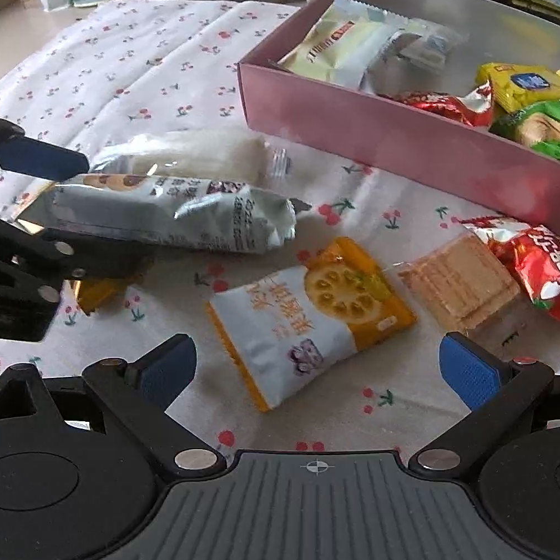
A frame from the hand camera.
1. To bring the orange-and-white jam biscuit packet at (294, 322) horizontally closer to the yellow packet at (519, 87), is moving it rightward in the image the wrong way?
no
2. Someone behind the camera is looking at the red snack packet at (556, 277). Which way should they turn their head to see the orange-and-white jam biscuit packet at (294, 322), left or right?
left
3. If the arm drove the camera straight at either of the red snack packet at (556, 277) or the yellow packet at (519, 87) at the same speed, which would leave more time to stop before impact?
the yellow packet
